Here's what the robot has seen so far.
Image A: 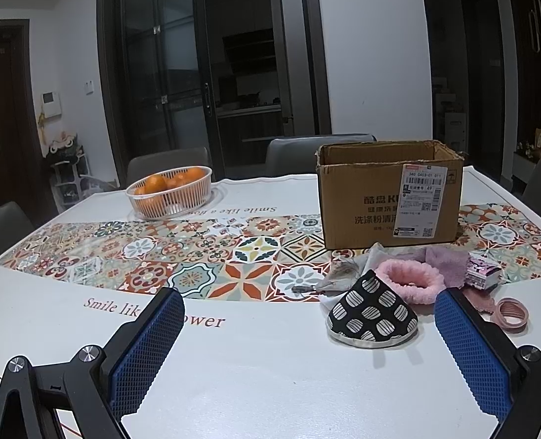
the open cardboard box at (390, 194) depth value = 43 centimeters.
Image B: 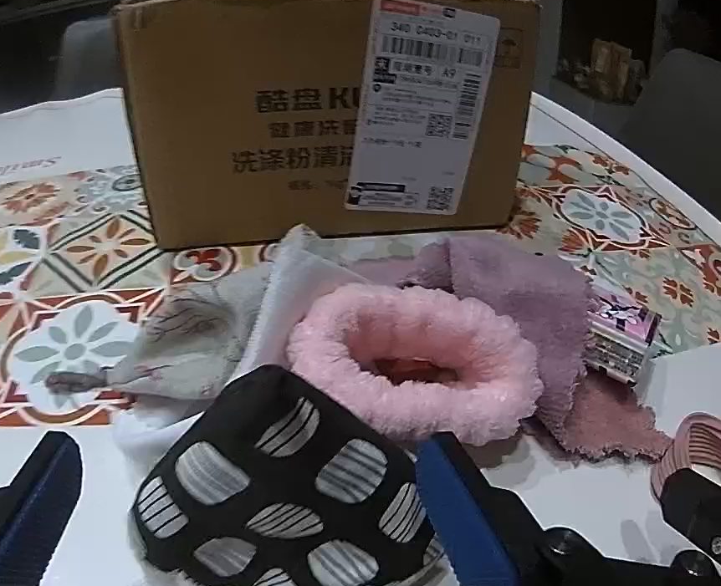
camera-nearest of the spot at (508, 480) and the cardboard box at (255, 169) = The spot at (508, 480).
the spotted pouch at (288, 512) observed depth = 12 centimeters.
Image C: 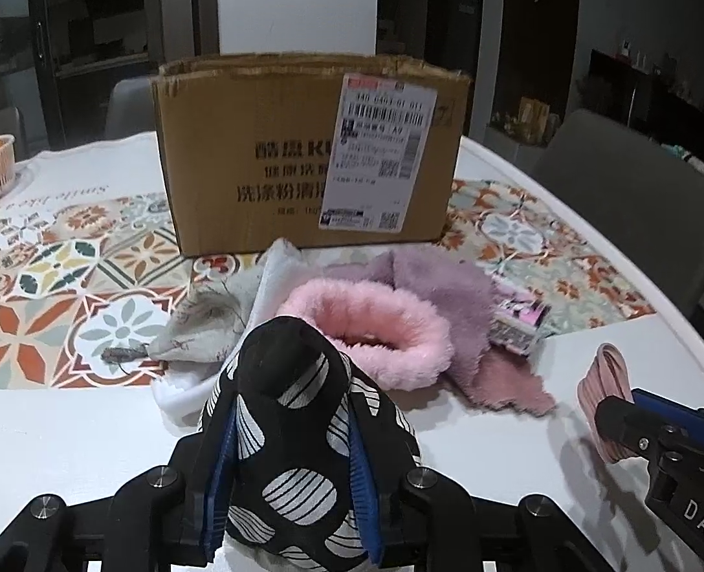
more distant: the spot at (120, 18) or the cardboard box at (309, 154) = The spot at (120, 18).
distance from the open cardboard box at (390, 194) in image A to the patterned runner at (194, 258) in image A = 36 centimeters.
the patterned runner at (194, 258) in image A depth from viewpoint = 54 centimeters.
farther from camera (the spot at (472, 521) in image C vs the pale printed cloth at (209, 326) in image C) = The pale printed cloth at (209, 326) in image C.
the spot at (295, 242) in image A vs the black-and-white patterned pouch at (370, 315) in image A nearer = The black-and-white patterned pouch at (370, 315) in image A.
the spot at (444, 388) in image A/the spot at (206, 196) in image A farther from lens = The spot at (206, 196) in image A.
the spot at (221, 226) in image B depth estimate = 29 centimeters.
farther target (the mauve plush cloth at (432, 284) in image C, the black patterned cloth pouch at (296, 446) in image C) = The mauve plush cloth.
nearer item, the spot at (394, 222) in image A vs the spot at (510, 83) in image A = The spot at (394, 222) in image A.
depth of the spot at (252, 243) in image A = 57 centimeters.
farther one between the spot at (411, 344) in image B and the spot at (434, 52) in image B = The spot at (434, 52) in image B.
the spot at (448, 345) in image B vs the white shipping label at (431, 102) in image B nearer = The spot at (448, 345) in image B.
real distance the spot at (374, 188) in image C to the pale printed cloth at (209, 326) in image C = 18 centimeters.
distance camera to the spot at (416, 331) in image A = 31 centimeters.
